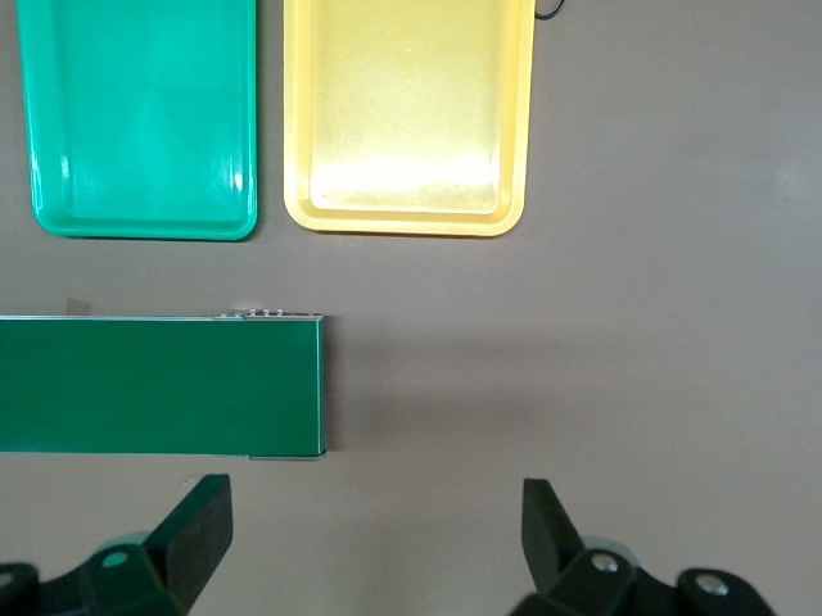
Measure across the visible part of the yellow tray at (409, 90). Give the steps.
True span ≈ 26.2 cm
Opposite edges: (285, 118), (527, 118)
Span in pixels = 527 − 285 = 242 px
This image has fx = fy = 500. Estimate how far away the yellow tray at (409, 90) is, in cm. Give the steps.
Distance from the camera = focal length × true span ÷ span in pixels = 500 × 26.2 ÷ 242 = 54.1 cm
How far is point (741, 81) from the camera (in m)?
0.55
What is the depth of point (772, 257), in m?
0.58
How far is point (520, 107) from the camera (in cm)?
53.7
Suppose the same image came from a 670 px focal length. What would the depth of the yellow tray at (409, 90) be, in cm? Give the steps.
Distance from the camera = focal length × true span ÷ span in pixels = 670 × 26.2 ÷ 242 = 72.5 cm
